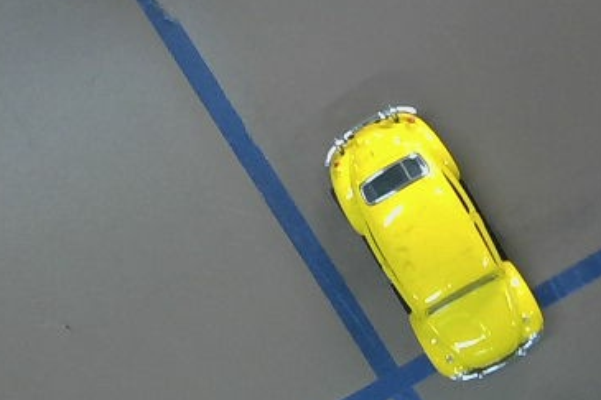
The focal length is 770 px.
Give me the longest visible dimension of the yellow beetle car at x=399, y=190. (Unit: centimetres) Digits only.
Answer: 11.0
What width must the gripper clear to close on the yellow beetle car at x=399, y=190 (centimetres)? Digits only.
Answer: 4.2
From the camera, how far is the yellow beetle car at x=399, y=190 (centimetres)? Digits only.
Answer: 28.0
